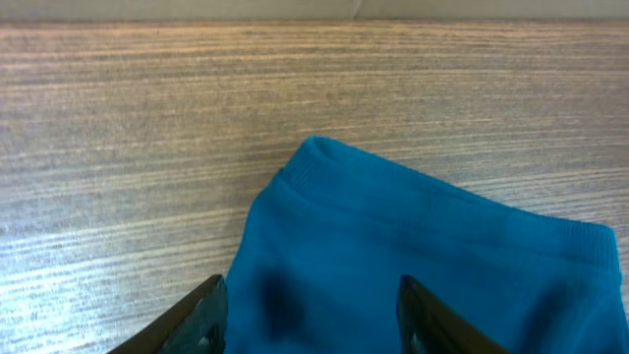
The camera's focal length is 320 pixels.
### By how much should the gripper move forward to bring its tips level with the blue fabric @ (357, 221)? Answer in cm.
4.6 centimetres

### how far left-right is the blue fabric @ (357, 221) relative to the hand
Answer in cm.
right 1.9 centimetres

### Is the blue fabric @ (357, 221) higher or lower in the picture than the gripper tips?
higher

